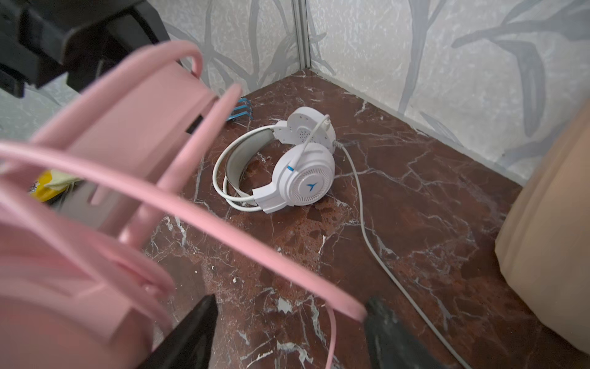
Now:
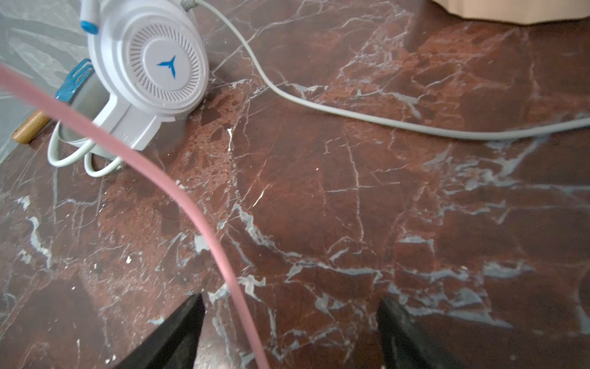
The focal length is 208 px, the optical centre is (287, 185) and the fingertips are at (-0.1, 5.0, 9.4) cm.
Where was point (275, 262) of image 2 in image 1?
[322, 353]
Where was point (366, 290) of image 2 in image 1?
out of view
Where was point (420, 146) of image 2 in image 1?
[437, 350]
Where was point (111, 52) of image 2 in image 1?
[289, 175]
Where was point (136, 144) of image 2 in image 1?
[266, 210]
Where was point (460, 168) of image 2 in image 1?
out of view
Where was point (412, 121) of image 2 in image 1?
[439, 329]
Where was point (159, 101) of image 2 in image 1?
[294, 199]
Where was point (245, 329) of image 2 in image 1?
out of view
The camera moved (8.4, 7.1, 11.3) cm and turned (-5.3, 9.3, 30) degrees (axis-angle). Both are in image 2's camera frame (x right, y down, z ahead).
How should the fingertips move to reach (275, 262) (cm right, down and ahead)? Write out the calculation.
Same point in image 1: (322, 353)
Lens distortion: small, but non-square pixels can throw off triangulation
Depth ≈ 13.4 cm
Right of the camera ≈ -0.8 cm
Down from the camera ≈ 4.6 cm
Offset = (right, down, depth) − fingertips = (-0.8, 4.6, 13.4) − (-0.1, 5.0, 9.4) = (-0.7, -0.4, 4.0) cm
Between the fingers? no
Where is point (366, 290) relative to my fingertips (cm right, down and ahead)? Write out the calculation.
Same point in image 1: out of view, so can't triangulate
Depth ≈ 11.0 cm
Right of the camera ≈ 4.2 cm
Down from the camera ≈ 5.2 cm
Offset = (right, down, depth) − fingertips = (4.2, 5.2, 11.0) − (-0.1, 5.0, 9.4) = (4.3, 0.2, 1.6) cm
Between the fingers? maybe
